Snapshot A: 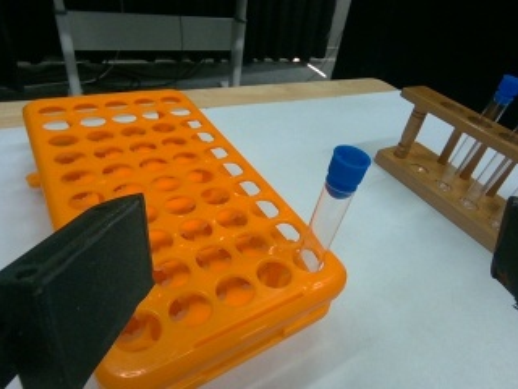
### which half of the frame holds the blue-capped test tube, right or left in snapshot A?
right

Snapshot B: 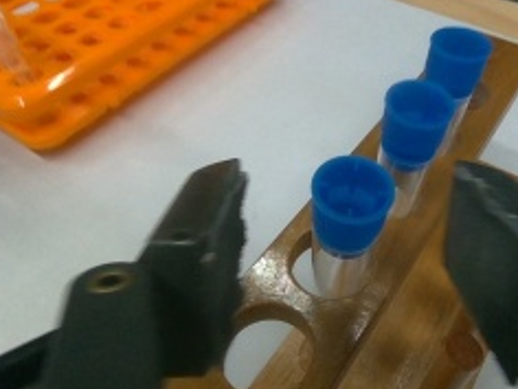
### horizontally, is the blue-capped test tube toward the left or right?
right

